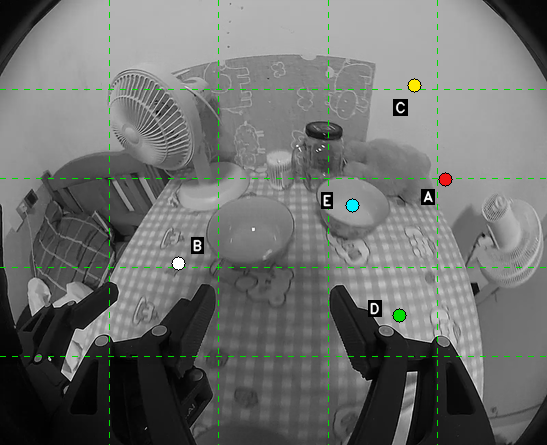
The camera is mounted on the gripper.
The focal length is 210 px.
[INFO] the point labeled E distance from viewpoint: 36.5 cm.
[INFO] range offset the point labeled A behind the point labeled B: 9.0 cm.
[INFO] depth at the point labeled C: 28.8 cm.
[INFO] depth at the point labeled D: 25.5 cm.
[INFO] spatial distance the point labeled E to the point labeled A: 37.2 cm.
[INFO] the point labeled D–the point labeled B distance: 37.3 cm.
